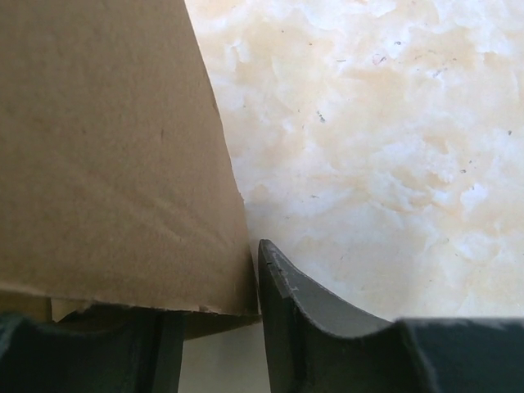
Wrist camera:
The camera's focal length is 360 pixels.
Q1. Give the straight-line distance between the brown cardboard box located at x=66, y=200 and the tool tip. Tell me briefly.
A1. 10.2cm.

